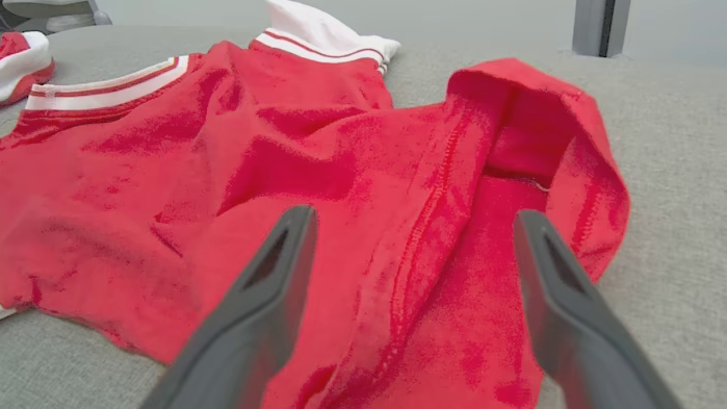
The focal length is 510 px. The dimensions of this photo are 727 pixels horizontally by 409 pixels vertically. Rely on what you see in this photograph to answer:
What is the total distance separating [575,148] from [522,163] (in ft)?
0.13

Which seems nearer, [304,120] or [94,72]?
[304,120]

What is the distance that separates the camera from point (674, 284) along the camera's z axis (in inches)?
7.25

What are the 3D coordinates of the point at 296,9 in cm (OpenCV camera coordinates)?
(-5.2, -15.4, 40.8)

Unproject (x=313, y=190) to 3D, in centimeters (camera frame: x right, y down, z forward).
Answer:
(-2.2, -0.6, 23.4)

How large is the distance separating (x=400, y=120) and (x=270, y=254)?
165mm

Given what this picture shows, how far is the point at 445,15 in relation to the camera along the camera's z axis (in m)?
0.69

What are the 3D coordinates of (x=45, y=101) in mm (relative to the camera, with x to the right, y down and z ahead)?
(-206, -68, 352)

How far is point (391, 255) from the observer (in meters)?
0.18

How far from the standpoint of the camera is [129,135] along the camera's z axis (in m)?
0.31

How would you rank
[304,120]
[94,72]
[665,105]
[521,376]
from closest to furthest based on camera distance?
1. [521,376]
2. [304,120]
3. [665,105]
4. [94,72]

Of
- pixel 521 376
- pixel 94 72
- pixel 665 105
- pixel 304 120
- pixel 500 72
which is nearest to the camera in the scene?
pixel 521 376

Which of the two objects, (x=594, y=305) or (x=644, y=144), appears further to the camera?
(x=644, y=144)

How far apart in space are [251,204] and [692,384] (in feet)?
0.59

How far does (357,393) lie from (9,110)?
15.56 inches

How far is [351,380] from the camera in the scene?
156 mm

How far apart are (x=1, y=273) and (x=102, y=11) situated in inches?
39.86

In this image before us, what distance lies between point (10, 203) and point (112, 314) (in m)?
0.13

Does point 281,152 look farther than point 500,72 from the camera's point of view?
Yes

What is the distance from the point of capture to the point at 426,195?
0.671 feet

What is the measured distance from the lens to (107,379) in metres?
0.21

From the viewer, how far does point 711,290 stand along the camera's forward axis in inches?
7.05

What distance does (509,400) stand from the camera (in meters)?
0.15
